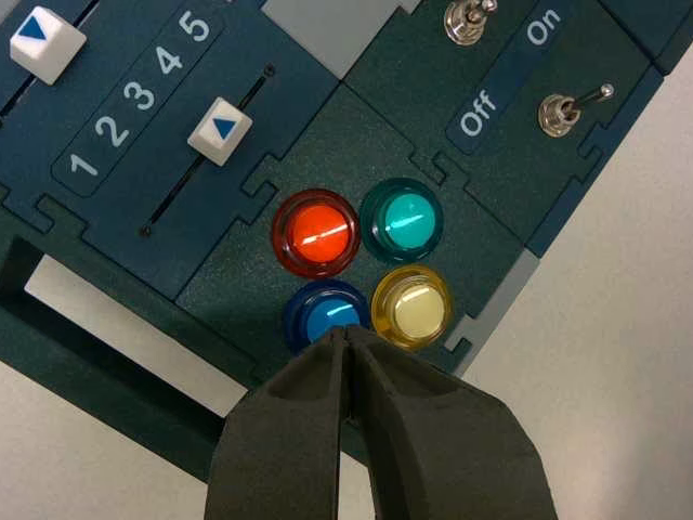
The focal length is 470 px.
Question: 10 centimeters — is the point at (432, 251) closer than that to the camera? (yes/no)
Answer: no

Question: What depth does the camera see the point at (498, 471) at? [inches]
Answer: ~2.8 inches

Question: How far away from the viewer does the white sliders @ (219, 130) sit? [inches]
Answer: ~6.2 inches

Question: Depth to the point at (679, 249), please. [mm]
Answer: ~337 millimeters

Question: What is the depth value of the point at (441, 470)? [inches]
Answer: ~2.8 inches

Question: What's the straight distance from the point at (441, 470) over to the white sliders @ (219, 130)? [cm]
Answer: ~12.8 centimeters

